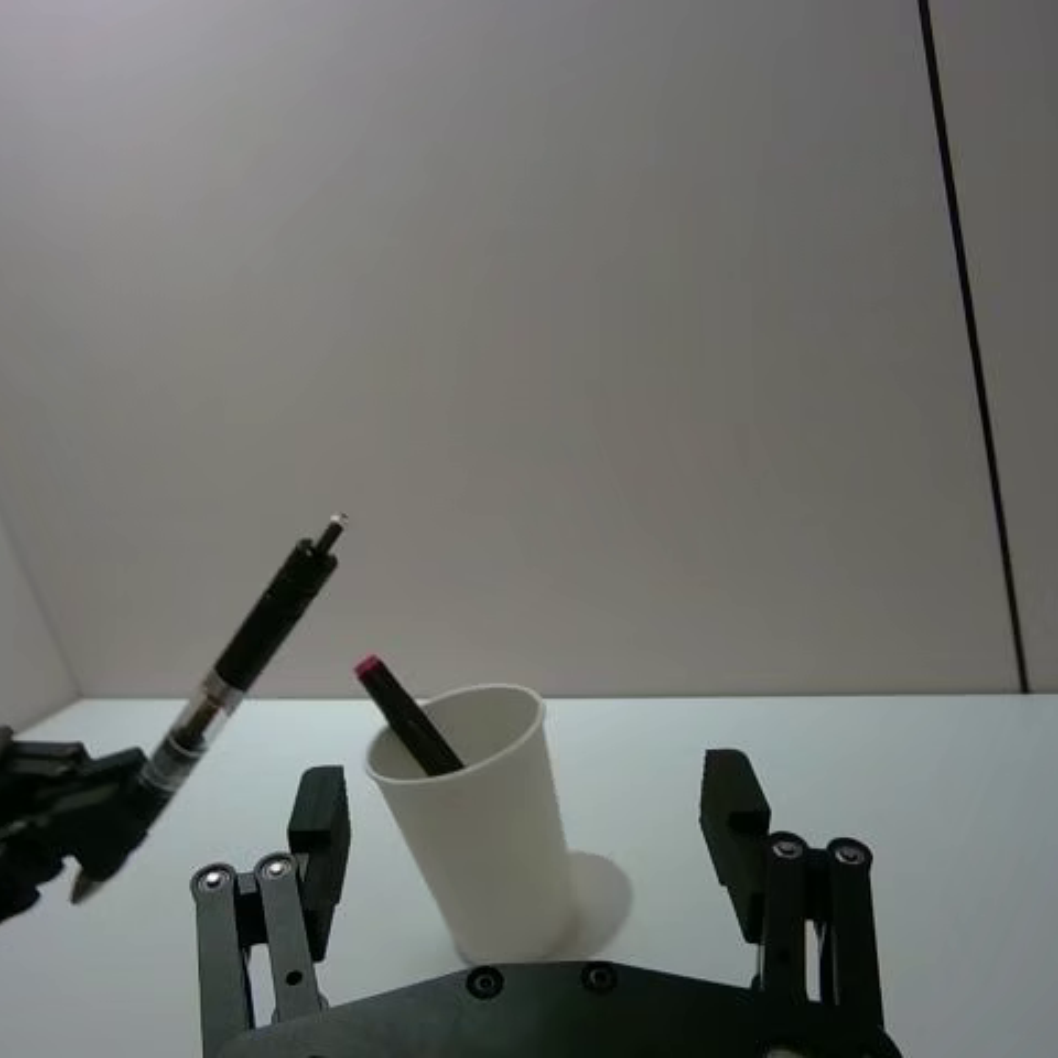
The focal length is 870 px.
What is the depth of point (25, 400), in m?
0.839
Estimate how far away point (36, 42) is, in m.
0.659
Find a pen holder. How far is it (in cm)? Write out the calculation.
Position in the image: (486, 836)
Endpoints: (407, 838), (559, 813)
Size in pixels = √((559 - 407)² + (838 - 813)²) = 154 px
Physical size ≈ 7.1 cm
Distance = focal length · physical size / size in pixels = 870 · 7.1 / 154 = 40.1 cm
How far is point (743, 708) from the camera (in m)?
0.577
